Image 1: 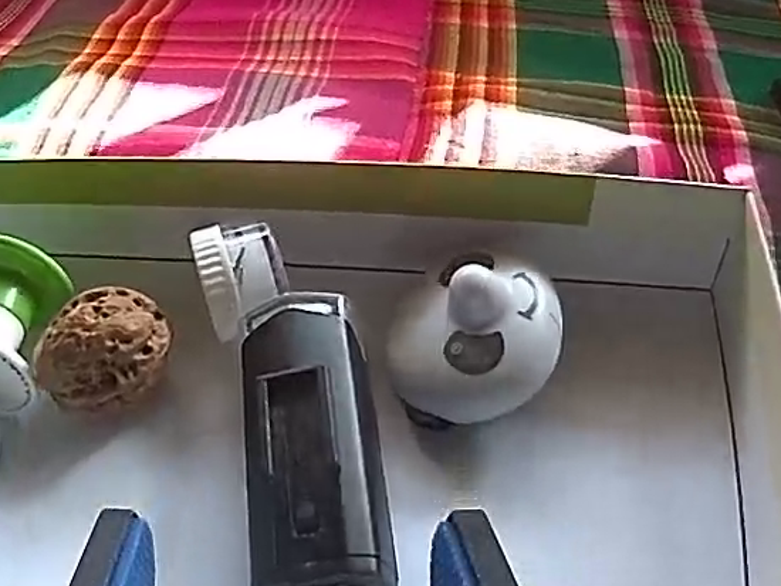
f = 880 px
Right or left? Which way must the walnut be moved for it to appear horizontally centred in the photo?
right
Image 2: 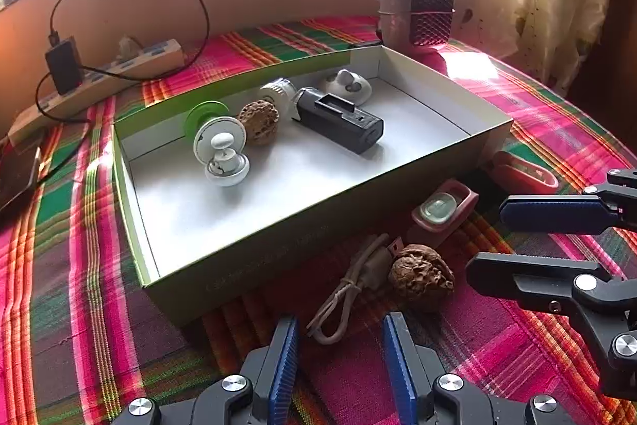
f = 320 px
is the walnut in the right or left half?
right
